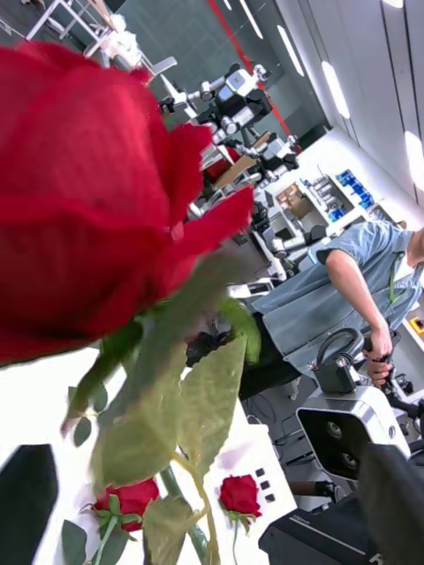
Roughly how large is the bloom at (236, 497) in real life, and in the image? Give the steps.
Physical size ≈ 6.9 cm
Edges: (220, 499), (256, 495)
Size in pixels = √((256 − 220)² + (499 − 495)²) = 36 px
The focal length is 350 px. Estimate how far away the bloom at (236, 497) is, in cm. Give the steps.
Depth = focal length × physical size / size in pixels = 350 × 6.9 / 36 = 67.1 cm
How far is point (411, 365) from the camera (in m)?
4.046
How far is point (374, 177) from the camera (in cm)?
515.0
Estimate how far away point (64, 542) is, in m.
0.416
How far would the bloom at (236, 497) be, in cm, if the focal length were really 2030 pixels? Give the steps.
Depth = focal length × physical size / size in pixels = 2030 × 6.9 / 36 = 389.1 cm
